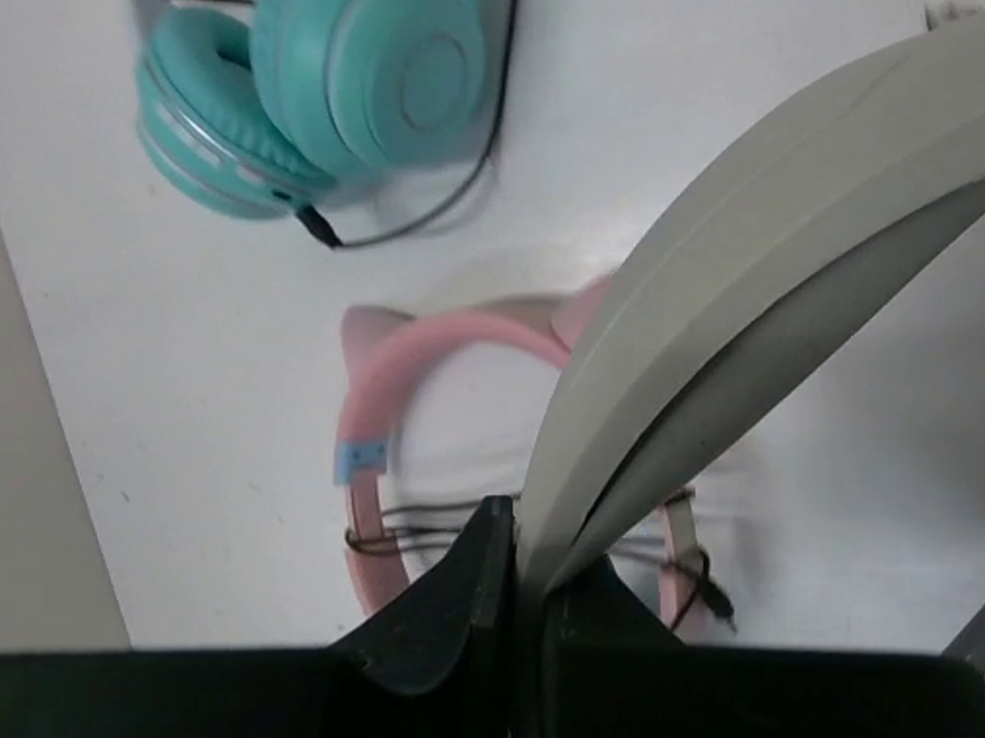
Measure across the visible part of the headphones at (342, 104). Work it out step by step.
Actual size: about 12.8 cm
Opposite edges: (138, 104), (476, 104)
Size in the image = 476 - 138 = 338 px
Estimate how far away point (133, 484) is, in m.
0.48
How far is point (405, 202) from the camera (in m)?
0.33
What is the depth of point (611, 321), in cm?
9.7
